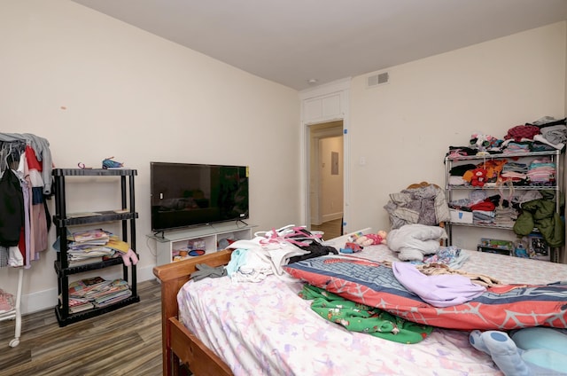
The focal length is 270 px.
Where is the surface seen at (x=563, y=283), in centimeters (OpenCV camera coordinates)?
(109, 37, 104)

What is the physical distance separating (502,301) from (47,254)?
3.14 metres

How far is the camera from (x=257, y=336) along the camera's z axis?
0.94m

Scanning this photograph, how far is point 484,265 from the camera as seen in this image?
1.78m

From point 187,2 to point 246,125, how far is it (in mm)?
1756

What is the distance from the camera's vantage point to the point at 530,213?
8.64 ft

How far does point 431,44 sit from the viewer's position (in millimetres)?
3127

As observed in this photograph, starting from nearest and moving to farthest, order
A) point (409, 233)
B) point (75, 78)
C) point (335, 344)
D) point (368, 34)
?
point (335, 344) → point (409, 233) → point (75, 78) → point (368, 34)

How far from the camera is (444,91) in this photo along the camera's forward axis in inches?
132

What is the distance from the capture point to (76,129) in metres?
2.46

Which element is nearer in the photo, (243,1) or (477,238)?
(243,1)

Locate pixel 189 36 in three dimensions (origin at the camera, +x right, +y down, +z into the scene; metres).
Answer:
(-1.04, -1.67, 2.97)

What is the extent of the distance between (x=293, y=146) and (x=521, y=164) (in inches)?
119

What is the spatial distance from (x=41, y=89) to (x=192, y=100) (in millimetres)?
1418

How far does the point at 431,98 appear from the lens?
3.46 meters

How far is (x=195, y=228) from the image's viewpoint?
10.7ft

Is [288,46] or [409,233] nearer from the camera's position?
[409,233]

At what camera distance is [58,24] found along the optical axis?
7.70ft

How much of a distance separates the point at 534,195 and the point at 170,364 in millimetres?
3566

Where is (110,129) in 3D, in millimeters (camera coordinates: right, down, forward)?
(-1717, -575, 2664)

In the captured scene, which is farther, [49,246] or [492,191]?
[492,191]

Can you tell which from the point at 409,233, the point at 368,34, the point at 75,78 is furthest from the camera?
the point at 368,34

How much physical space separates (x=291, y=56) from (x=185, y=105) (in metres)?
1.46
